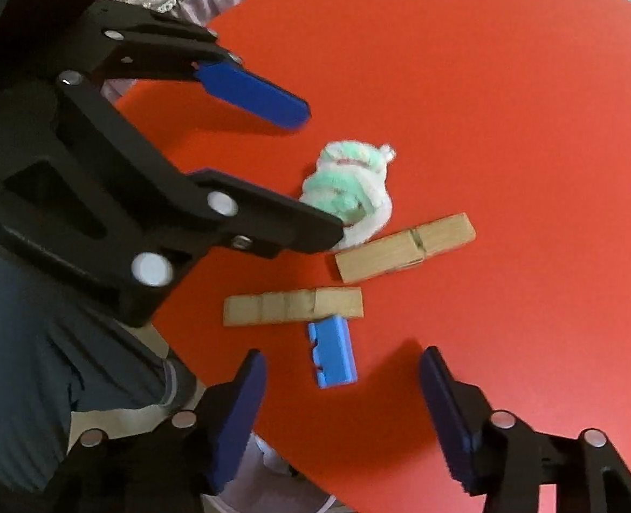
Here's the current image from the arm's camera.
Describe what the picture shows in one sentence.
Black robotic grippers hover over a red surface holding two wooden clothespins, a small blue plastic piece and a rolled-up white and green fuzzy item, with a person's leg visible at the left.
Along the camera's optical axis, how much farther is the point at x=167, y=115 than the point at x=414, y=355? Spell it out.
seventy-nine millimetres
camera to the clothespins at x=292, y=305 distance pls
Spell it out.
one hundred thirty-three millimetres
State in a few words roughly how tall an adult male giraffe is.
About 5 to 5.5 metres
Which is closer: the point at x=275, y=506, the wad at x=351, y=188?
the wad
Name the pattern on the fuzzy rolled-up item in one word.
Striped
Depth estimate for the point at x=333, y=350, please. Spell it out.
one hundred twenty-one millimetres
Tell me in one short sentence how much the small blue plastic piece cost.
I can't tell its price from the photo.
